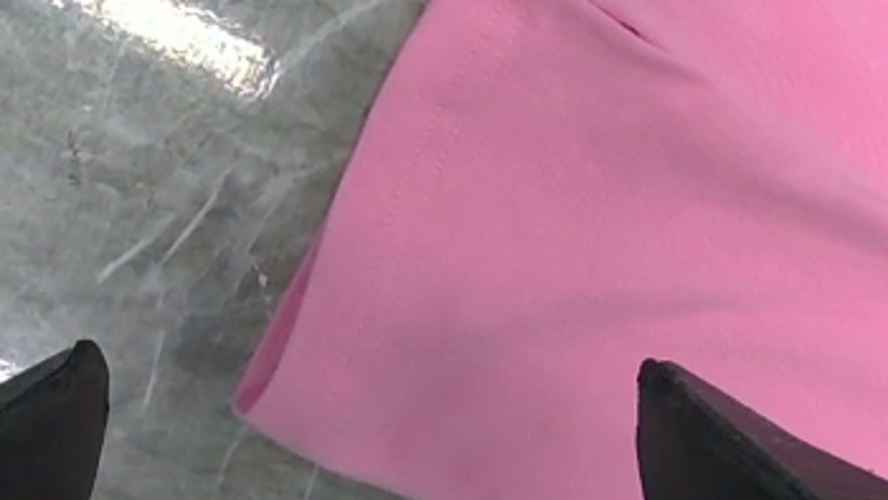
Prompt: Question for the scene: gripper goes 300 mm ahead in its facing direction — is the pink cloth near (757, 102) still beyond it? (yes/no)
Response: No.

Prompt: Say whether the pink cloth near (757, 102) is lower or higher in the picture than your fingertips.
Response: Higher.

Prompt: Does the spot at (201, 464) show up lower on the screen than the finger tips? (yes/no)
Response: Yes.

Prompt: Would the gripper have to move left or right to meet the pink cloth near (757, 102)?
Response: Right.

